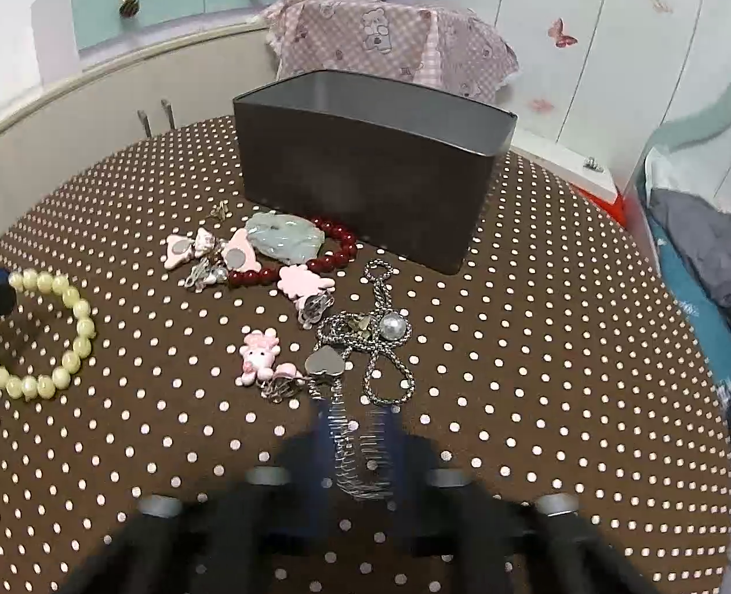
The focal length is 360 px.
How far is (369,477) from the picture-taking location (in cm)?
11.1

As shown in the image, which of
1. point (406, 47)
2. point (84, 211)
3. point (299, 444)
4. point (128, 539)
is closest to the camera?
point (128, 539)

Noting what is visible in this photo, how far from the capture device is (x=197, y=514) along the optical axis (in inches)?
2.50

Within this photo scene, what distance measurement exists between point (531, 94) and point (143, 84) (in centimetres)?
140.5

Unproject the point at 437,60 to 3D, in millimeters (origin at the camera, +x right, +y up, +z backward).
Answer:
(177, 571, -714)

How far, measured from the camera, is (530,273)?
7.45 inches

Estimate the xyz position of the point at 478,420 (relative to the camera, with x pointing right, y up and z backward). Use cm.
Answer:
(4.4, -4.7, -12.8)

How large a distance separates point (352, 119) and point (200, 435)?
145mm

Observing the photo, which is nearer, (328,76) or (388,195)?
(388,195)

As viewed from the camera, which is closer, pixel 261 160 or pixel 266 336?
pixel 266 336

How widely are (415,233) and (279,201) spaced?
0.279 ft

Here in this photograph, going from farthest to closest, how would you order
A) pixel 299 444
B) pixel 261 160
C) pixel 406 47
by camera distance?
pixel 406 47
pixel 261 160
pixel 299 444

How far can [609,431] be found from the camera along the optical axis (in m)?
0.126

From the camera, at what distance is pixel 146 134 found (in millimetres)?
643

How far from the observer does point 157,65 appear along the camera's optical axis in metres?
0.573

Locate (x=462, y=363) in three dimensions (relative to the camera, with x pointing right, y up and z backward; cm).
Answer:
(4.1, -2.7, -14.6)

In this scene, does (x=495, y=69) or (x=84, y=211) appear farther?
(x=495, y=69)

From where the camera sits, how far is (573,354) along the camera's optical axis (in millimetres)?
154

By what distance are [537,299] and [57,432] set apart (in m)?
0.241

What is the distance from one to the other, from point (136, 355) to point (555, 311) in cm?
20.6

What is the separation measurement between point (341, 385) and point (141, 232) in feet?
0.527

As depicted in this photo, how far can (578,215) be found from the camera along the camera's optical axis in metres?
0.239

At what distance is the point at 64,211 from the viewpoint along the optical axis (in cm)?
20.7
